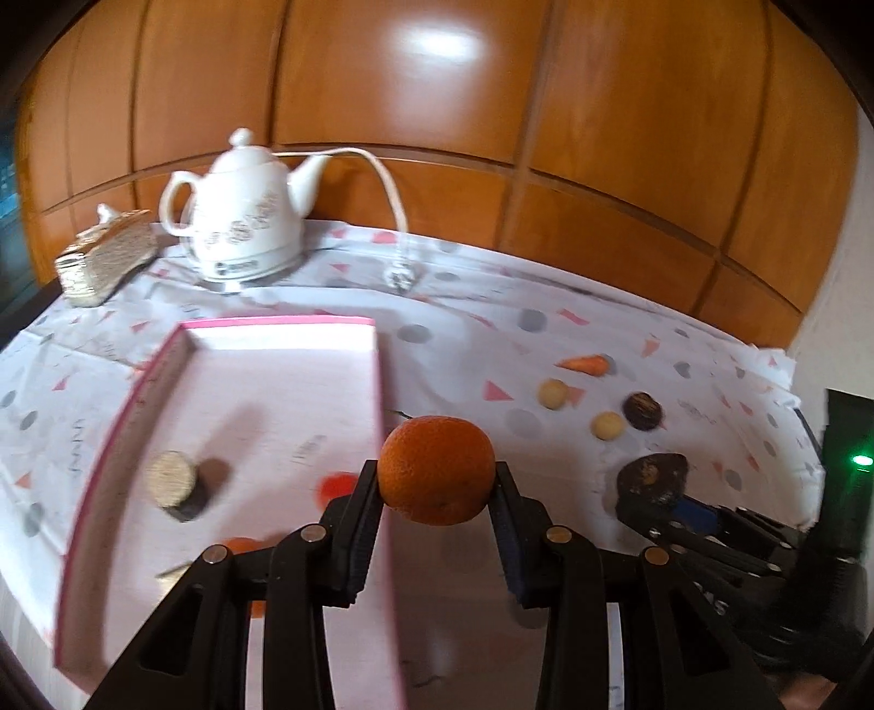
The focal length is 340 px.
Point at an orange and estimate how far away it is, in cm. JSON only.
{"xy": [435, 469], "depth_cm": 9.7}
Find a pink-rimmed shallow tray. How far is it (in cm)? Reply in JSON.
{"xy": [274, 408], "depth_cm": 22.0}
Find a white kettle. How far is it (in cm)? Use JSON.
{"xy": [244, 230], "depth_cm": 30.2}
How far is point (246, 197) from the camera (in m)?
0.285
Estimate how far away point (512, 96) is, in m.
0.313
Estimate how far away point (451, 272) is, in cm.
43.7
